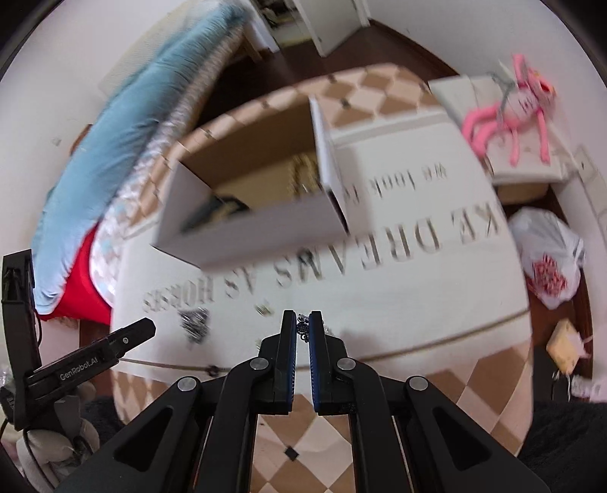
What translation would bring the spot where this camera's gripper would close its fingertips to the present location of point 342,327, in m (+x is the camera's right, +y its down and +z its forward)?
(0.032, 0.019, 0.050)

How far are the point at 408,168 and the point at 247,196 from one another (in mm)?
181

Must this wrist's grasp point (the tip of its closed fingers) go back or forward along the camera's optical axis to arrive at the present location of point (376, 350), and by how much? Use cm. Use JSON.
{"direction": "forward", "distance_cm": 3.4}

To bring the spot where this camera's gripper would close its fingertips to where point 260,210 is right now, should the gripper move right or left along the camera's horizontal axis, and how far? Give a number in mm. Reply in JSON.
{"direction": "left", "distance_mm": 30}

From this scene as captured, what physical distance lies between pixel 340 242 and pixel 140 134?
572mm

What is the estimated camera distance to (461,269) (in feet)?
0.51

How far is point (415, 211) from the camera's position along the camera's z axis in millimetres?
187

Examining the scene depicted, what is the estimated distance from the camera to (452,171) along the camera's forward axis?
18.4 centimetres

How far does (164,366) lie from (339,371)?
263 mm

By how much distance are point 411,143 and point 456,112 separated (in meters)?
0.50

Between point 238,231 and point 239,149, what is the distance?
118mm

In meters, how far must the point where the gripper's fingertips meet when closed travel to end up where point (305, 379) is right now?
0.08

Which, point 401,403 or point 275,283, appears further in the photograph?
point 275,283

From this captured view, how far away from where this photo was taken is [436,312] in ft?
0.51

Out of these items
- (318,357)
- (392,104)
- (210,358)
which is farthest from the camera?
(392,104)

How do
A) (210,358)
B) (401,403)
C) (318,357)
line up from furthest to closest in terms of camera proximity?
1. (210,358)
2. (318,357)
3. (401,403)

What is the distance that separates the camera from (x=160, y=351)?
0.24 m

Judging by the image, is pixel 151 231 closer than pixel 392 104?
No

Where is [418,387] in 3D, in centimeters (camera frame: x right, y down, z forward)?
(3.8, 4.2, 6.1)

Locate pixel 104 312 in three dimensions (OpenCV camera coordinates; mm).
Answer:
(-490, 135, 416)

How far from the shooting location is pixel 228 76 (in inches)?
61.65

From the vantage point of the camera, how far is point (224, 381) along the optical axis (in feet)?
0.22

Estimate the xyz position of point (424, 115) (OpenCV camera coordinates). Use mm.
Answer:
(148, -171, 215)

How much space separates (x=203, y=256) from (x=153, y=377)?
186 millimetres

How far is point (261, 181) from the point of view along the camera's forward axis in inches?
10.39

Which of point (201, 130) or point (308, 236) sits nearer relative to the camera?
point (308, 236)

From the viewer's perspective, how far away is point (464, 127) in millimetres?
421
